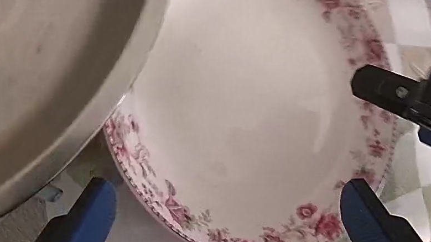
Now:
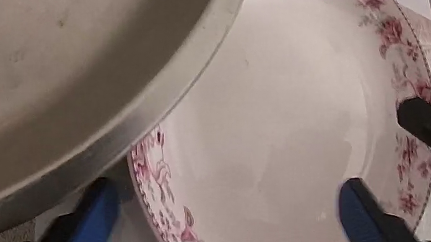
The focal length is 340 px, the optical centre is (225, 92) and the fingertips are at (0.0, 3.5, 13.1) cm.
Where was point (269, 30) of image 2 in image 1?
[215, 18]
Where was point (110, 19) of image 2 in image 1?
[75, 39]
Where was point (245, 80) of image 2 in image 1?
[201, 65]
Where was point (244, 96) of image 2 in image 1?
[202, 78]
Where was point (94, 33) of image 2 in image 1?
[64, 53]
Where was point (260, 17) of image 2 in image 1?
[205, 9]
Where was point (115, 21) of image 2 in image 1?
[79, 40]
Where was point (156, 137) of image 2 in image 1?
[130, 125]
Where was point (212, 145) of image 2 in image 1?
[181, 124]
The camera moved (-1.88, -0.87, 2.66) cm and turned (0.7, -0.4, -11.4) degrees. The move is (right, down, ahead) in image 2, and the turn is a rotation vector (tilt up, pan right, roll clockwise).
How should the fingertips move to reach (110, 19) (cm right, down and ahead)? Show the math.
Same point in image 1: (75, 39)
Lens distortion: too large to triangulate
Depth ~ 11.3 cm
Right of the camera ~ -4.1 cm
Down from the camera ~ -2.6 cm
From the fingertips = (right, down, depth) - fingertips = (-4.1, -2.6, 11.3) - (0.0, 3.5, 13.1) = (-4.1, -6.1, -1.8) cm
Between the fingers? no
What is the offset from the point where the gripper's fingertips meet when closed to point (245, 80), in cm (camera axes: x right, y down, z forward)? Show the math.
Same point in image 1: (201, 65)
Lens distortion: small
Corrected for the turn = (201, 65) rotated by (-0.7, 0.4, 11.4) degrees = (209, 65)
Shift in x = 209 - 245 = -36 px
Pixels from centre = 209 - 225 = -16 px
Depth = (focal length * move right - pixels from centre * move ahead) / shift = (340 * (-1.88) - (-16) * 2.66) / (-36) = (-639.2 - (-42.56)) / (-36) = -596.64 / (-36) = 16.6 cm
Right of the camera = (x - centre x) * depth / focal length = (245 - 225) * 16.6 / 340 = 1.0 cm
Down from the camera = (y - centre y) * depth / focal length = (80 - 92) * 16.6 / 340 = -0.6 cm
From the fingertips = (right, down, depth) - fingertips = (1.0, -0.6, 16.6) - (0.0, 3.5, 13.1) = (1.0, -4.1, 3.5) cm
Between the fingers? no
